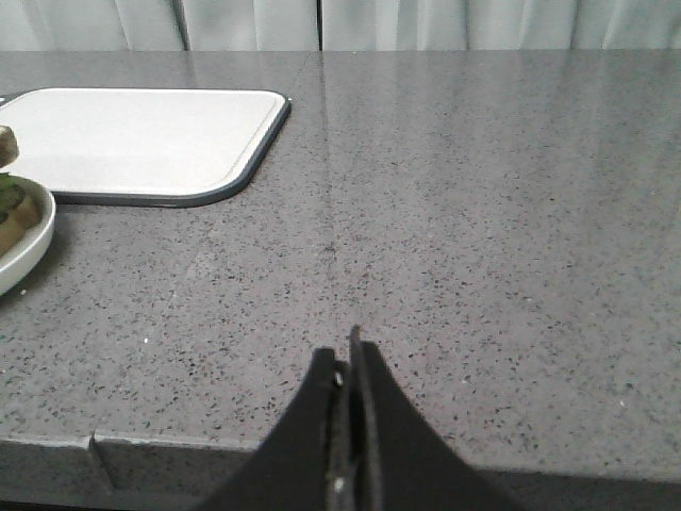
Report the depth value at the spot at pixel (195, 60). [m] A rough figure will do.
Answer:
0.71
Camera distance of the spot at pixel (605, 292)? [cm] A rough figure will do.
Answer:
29
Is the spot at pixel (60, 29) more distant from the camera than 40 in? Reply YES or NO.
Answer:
NO
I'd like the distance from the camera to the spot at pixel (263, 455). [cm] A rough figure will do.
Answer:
7
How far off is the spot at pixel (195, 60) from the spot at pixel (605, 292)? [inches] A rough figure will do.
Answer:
24
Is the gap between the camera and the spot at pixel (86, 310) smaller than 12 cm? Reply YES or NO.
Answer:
NO
